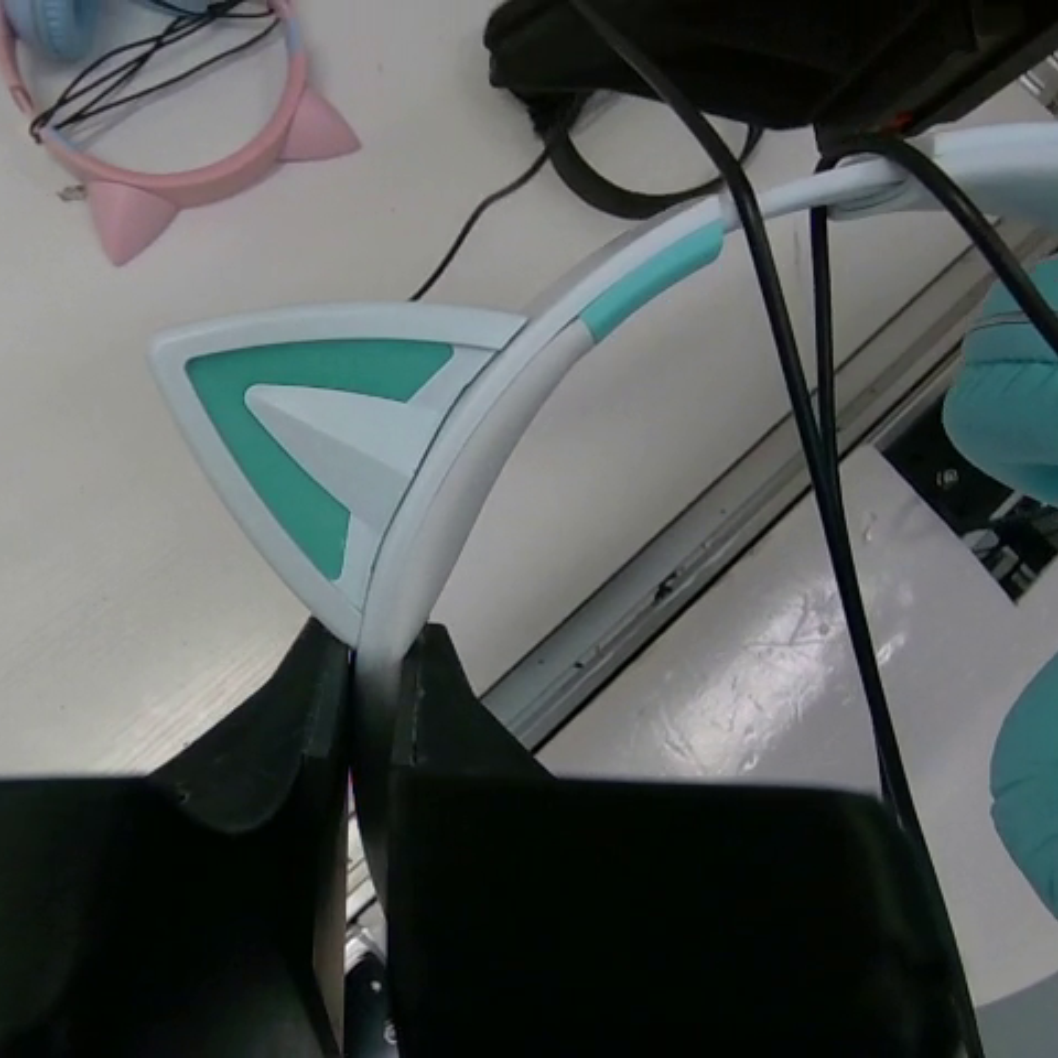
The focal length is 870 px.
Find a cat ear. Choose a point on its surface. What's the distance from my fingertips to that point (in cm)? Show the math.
Where the fingertips would meet: pixel (383, 634), depth ~ 14.9 cm
Cat ear: pixel (133, 219), depth ~ 50.7 cm
Forward = object depth - fingertip depth = 50.7 - 14.9 = 35.8 cm
Right of the fingertips ~ -16.2 cm
Down from the fingertips ~ -20.4 cm
Total distance = sqrt(forward**2 + right**2 + down**2) = sqrt(35.8**2 + (-16.2)**2 + (-20.4)**2) = 44.3 cm
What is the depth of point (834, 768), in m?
0.480
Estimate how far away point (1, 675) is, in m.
0.459
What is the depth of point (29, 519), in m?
0.478
